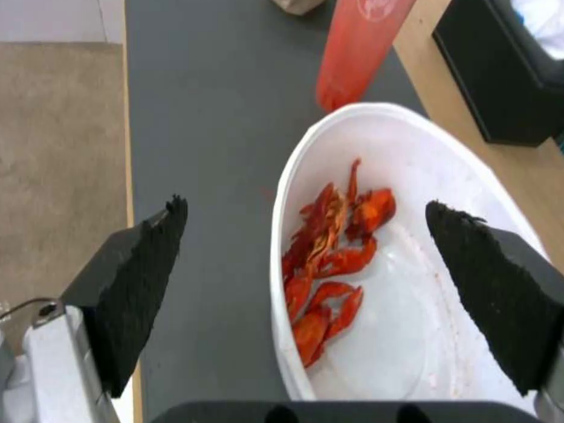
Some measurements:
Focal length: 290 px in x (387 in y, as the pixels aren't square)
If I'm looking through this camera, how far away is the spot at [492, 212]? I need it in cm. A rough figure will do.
roughly 25 centimeters

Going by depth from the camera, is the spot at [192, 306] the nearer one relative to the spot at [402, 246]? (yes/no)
yes

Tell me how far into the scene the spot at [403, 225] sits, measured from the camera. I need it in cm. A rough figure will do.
roughly 31 centimeters

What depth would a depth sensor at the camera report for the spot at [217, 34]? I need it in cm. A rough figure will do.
roughly 38 centimeters

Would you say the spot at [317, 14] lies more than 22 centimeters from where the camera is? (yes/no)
yes

